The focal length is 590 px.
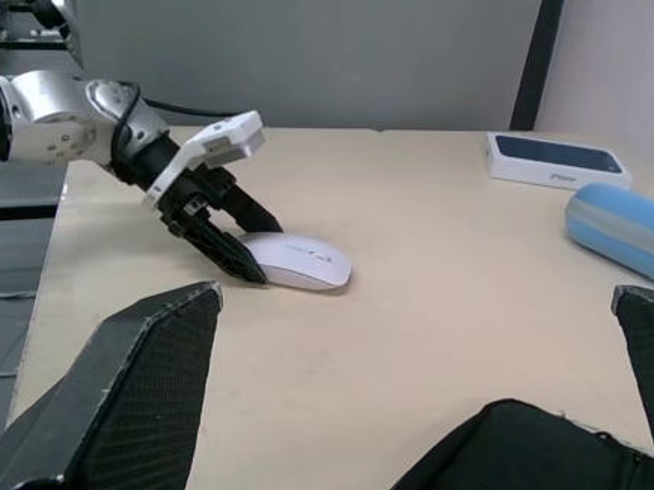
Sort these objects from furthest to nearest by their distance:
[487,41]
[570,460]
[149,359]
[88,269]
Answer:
1. [487,41]
2. [88,269]
3. [570,460]
4. [149,359]

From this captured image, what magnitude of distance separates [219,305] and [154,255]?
1.235 ft

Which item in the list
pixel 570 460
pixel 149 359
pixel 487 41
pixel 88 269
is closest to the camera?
pixel 149 359

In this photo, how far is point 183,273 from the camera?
0.46 metres

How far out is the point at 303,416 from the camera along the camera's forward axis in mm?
351

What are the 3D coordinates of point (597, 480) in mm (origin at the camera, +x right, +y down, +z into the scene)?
(140, 122, 296)

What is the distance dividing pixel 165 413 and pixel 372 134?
2.441 feet

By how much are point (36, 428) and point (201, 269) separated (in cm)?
40.7

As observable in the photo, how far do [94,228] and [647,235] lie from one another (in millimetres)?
481

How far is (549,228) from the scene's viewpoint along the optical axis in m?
0.61

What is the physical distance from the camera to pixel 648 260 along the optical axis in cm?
53.3

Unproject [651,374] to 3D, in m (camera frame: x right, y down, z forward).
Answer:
(0.051, 0.020, 0.089)

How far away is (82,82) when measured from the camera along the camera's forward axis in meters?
0.47

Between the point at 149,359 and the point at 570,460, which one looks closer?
the point at 149,359

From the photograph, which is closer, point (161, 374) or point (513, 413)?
point (161, 374)

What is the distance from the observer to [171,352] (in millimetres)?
82

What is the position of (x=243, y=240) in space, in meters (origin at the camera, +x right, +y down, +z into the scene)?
(-0.068, -0.004, 0.494)

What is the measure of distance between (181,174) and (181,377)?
1.255 ft

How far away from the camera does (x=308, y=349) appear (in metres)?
0.40

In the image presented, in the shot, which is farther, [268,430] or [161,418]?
[268,430]

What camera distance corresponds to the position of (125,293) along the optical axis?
0.42 metres

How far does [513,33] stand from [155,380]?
929 millimetres

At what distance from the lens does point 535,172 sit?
711 millimetres
